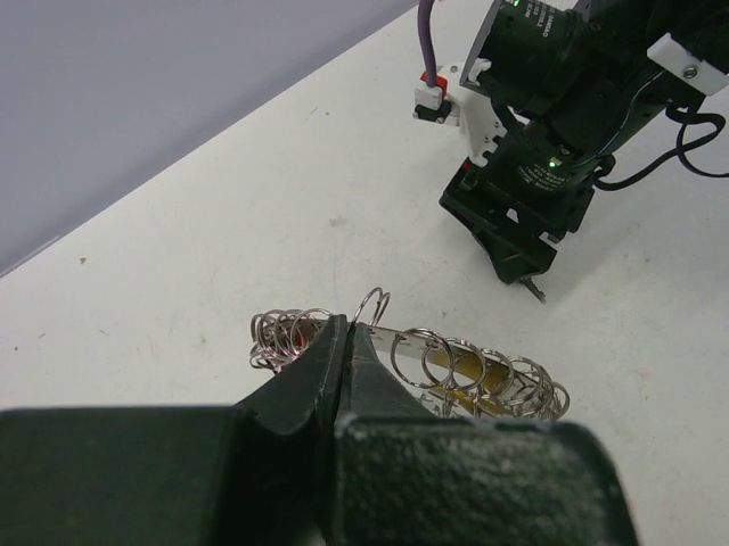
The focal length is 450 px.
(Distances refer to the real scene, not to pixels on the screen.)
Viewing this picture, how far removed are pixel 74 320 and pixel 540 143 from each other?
0.54 metres

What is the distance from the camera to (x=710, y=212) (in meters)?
0.42

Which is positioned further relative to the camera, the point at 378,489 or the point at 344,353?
the point at 344,353

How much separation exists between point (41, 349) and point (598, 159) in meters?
0.60

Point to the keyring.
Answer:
(456, 369)

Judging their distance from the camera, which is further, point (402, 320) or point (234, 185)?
point (234, 185)

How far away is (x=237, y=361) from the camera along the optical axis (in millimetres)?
453

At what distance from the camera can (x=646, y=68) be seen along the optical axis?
24.4 cm

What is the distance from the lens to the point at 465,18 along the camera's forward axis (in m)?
0.64

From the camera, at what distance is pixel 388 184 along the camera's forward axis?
1.711 feet

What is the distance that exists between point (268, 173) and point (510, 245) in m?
0.34

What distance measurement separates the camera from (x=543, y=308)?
408 mm

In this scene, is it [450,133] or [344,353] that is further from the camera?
[450,133]

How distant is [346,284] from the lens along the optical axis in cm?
46.8

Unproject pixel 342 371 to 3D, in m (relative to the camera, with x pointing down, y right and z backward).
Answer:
(0.021, -0.004, -0.099)

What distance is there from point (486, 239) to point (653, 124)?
0.860ft

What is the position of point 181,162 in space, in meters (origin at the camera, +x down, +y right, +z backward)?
(-0.163, -0.254, -0.627)

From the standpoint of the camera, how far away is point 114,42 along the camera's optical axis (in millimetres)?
504
